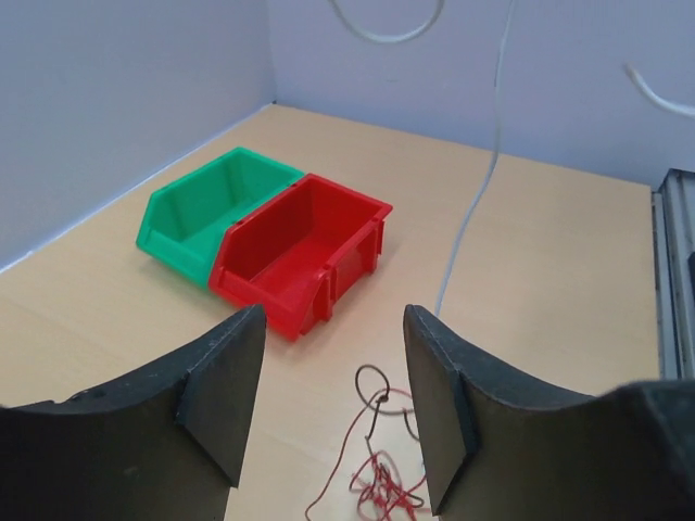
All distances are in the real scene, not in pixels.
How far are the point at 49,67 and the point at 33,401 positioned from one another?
1.236 ft

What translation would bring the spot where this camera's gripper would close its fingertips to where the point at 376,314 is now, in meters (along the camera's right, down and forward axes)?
(0.033, 0.035, 0.308)

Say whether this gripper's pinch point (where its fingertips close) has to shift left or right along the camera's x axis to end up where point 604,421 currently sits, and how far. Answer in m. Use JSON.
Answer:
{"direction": "right", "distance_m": 0.030}

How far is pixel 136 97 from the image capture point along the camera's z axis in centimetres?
60.1

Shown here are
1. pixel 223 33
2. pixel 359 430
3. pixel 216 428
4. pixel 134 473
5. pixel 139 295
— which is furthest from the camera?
pixel 223 33

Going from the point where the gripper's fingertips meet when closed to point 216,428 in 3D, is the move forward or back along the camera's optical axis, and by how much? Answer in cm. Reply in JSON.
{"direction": "back", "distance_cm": 5.2}

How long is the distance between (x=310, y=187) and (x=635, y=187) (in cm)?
51.3

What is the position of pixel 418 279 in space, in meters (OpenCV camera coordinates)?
(0.079, 0.015, 0.497)

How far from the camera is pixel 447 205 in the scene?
61.0 centimetres

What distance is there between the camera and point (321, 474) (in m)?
0.33

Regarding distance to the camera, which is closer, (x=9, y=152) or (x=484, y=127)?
(x=9, y=152)

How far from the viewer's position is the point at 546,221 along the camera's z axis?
58.3 cm

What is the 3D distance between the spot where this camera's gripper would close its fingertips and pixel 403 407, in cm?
25.8

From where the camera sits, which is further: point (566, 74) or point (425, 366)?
point (566, 74)

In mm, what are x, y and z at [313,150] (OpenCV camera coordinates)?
(-64, -199, 728)

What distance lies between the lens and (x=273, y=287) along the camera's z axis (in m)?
0.48

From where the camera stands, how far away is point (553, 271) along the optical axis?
508 millimetres

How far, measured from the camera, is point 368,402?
1.246 ft

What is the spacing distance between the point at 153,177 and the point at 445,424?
0.68 meters

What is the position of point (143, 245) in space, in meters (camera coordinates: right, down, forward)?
(-0.237, -0.024, 0.484)

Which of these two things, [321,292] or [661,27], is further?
[661,27]

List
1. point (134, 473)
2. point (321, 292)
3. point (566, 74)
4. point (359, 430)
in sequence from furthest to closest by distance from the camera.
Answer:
1. point (566, 74)
2. point (321, 292)
3. point (359, 430)
4. point (134, 473)

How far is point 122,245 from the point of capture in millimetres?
538

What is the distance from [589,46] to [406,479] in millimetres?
636

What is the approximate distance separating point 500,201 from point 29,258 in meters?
0.63

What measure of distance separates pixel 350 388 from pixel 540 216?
0.38 meters

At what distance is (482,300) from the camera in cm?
47.4
